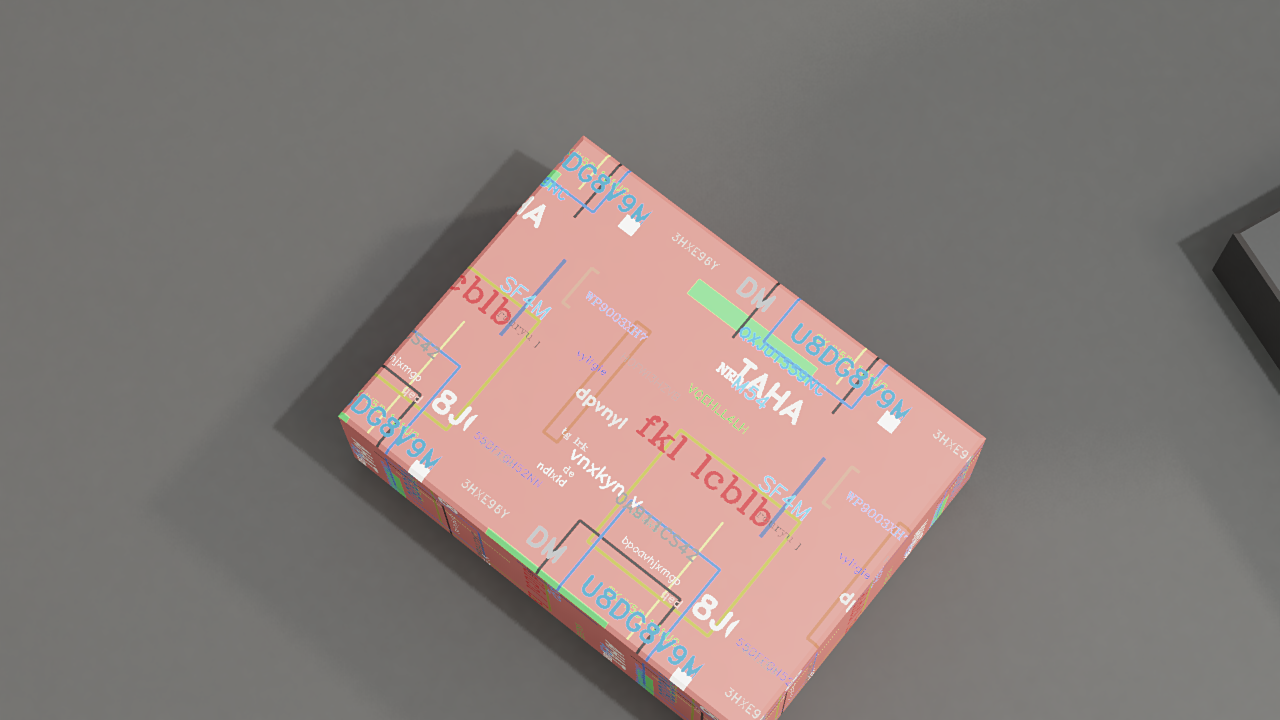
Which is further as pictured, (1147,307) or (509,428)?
(1147,307)

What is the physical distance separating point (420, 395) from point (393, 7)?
9.0 cm

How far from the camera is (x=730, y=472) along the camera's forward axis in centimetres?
46.1

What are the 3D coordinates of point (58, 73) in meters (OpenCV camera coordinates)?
(-0.109, -0.054, 0.514)

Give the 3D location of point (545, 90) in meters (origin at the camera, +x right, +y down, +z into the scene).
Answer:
(-0.018, -0.050, 0.512)

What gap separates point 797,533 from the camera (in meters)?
0.46

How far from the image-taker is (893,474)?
46.1 centimetres

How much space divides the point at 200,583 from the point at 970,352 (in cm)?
14.4

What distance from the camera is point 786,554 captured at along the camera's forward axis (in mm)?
457

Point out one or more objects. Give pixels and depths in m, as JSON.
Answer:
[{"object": "box", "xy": [660, 443], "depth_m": 0.463}]

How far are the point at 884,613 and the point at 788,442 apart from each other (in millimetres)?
41

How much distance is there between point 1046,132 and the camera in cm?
50.9

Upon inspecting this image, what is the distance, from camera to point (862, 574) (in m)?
0.46

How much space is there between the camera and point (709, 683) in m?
0.45

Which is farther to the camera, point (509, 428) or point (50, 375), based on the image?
point (50, 375)

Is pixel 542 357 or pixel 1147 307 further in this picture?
pixel 1147 307

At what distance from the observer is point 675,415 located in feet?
1.52
